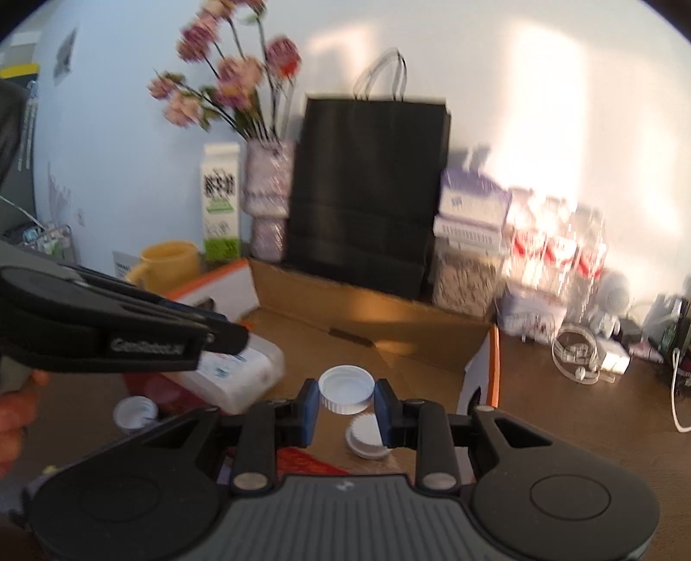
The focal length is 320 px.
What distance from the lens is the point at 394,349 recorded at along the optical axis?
15.12 inches

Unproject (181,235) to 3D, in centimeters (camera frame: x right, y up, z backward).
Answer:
(-50.1, 23.0, -86.4)

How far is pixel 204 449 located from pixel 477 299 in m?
0.483

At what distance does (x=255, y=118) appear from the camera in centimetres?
49.4

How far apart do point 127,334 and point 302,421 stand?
0.071m

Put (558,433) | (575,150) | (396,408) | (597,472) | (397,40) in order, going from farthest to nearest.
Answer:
1. (397,40)
2. (575,150)
3. (558,433)
4. (396,408)
5. (597,472)

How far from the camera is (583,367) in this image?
363 mm

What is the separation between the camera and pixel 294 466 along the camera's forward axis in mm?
179

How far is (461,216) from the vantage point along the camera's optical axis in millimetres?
426

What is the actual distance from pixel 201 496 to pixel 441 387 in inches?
12.48

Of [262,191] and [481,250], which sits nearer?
[481,250]

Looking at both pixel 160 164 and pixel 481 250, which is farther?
pixel 160 164

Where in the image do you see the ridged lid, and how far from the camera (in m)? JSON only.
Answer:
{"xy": [367, 434], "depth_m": 0.249}

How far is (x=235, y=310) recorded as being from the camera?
1.338ft

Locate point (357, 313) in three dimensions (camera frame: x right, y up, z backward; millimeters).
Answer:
(13, -2, -388)

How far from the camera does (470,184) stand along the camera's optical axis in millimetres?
404

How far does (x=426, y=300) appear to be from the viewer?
20.75 inches

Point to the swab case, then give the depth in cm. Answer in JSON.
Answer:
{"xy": [242, 375], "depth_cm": 26.2}

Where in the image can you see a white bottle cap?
(345, 388)

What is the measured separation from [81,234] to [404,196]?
5.301ft
